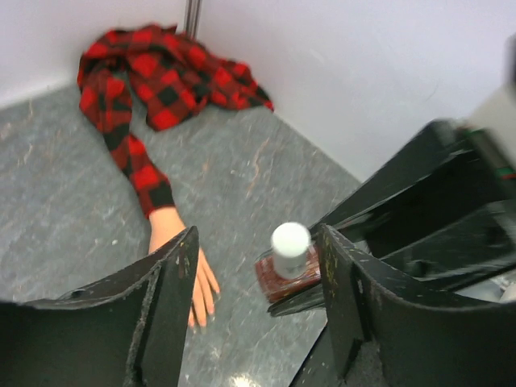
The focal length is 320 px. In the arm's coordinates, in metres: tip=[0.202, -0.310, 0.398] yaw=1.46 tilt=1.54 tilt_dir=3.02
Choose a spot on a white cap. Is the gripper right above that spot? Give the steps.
White cap: pixel (291, 239)
Where the gripper would land: (182, 368)
Error right in the image ≈ 0.009 m
Error up in the image ≈ -0.011 m, after correcting for the viewing angle (in raw pixels, the point is above the landing spot)
Image right, in the arm's axes = (cos(yaw), sin(yaw)) = (cos(1.46), sin(1.46)) = (0.111, 0.994)
Image up, in the arm's axes = (-sin(yaw), cos(yaw)) = (-0.994, 0.111)
Move = error right · image right + error up · image up = 0.009 · (0.111, 0.994) + (-0.011) · (-0.994, 0.111) = (0.012, 0.008) m
Goal = tip + move = (0.202, -0.310) + (0.012, 0.008) = (0.214, -0.302) m
Distance to move = √(0.012² + 0.008²) = 0.014 m
Lined up (within 0.02 m)? 0.014 < 0.02, so yes
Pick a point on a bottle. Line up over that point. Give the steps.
Bottle: pixel (287, 269)
Where the gripper would land: (182, 368)
Error right in the image ≈ 0.014 m
Error up in the image ≈ -0.016 m, after correcting for the viewing angle (in raw pixels, the point is above the landing spot)
Image right, in the arm's axes = (cos(yaw), sin(yaw)) = (cos(1.46), sin(1.46)) = (0.111, 0.994)
Image up, in the arm's axes = (-sin(yaw), cos(yaw)) = (-0.994, 0.111)
Move = error right · image right + error up · image up = 0.014 · (0.111, 0.994) + (-0.016) · (-0.994, 0.111) = (0.017, 0.012) m
Goal = tip + move = (0.202, -0.310) + (0.017, 0.012) = (0.219, -0.298) m
Distance to move = √(0.017² + 0.012²) = 0.021 m
Lined up already (within 0.02 m)? 0.021 ≥ 0.02, so no
